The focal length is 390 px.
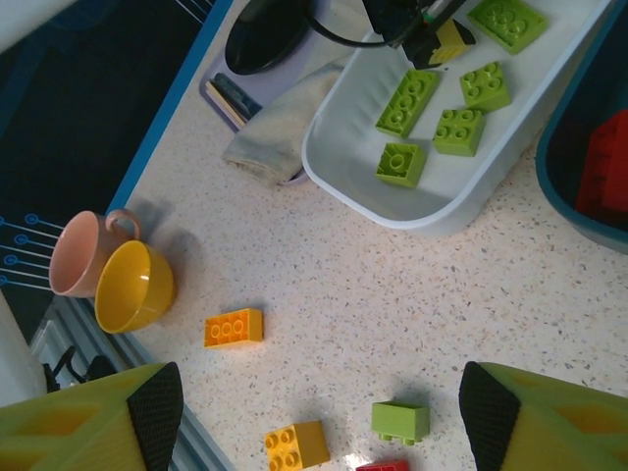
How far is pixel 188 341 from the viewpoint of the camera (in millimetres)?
444

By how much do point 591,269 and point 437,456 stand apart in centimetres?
16.5

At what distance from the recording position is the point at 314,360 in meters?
0.344

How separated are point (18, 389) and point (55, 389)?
8.5cm

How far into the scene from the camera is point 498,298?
0.275 meters

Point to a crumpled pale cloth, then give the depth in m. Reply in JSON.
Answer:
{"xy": [280, 123], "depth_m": 0.404}

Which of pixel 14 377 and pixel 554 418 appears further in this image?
pixel 14 377

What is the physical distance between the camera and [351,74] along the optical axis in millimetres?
339

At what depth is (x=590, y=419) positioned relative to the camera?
0.069m

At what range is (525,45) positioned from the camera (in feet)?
1.025

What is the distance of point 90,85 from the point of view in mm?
599

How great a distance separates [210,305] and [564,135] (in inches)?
14.60

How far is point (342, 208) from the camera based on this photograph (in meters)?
0.376

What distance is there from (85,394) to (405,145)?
0.986ft

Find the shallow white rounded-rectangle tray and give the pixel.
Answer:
(392, 211)

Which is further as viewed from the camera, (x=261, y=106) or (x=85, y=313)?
(x=85, y=313)

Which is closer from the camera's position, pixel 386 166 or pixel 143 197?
pixel 386 166

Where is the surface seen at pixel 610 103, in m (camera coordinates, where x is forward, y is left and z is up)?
(0.263, -0.205, 0.094)

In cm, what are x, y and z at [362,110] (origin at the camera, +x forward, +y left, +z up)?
(36.3, -4.5, 12.2)
